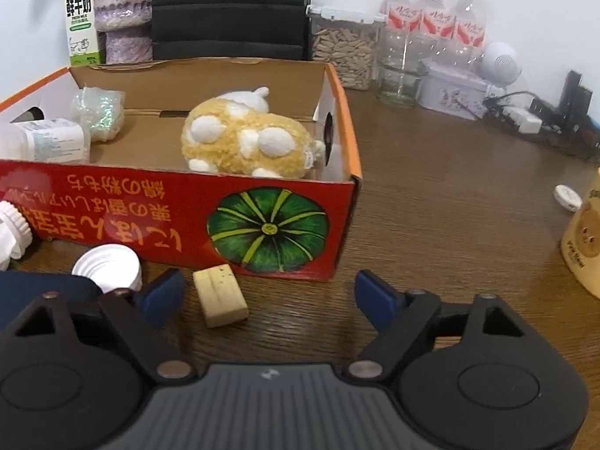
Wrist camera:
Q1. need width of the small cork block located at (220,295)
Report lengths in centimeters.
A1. I'd say 2.2 cm.

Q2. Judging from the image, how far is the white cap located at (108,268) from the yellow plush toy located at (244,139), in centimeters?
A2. I get 12.4 cm.

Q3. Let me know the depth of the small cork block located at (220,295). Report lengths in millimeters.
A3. Roughly 157 mm from the viewpoint.

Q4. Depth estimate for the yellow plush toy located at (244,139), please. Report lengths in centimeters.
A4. I'd estimate 22.5 cm.

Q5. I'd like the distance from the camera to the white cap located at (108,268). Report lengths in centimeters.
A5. 15.9 cm from the camera.

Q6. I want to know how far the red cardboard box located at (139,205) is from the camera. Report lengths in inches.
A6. Estimated at 6.0 in.

